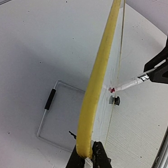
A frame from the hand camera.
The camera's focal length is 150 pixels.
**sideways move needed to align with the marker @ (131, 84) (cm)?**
Approximately 4.8 cm to the right.

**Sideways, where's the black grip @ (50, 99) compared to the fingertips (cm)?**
9.5 cm to the left, approximately.

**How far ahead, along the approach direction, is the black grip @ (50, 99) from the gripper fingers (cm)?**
About 22.2 cm along the axis.

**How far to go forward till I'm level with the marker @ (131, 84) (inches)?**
The marker @ (131, 84): 3.5 in.

